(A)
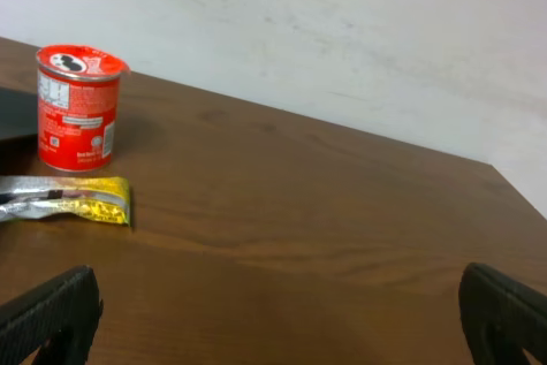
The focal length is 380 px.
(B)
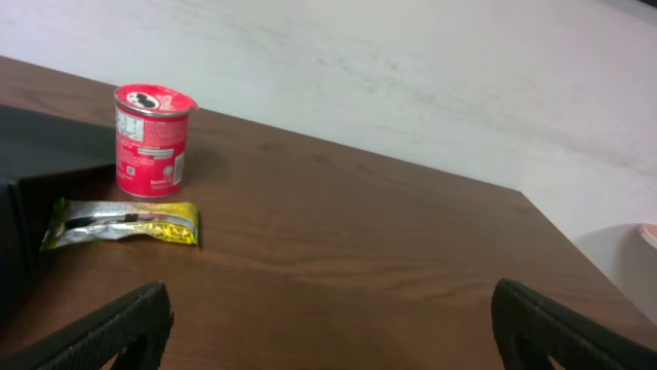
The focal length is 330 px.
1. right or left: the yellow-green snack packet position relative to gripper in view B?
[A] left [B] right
[A]
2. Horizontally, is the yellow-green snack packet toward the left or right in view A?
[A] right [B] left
[B]
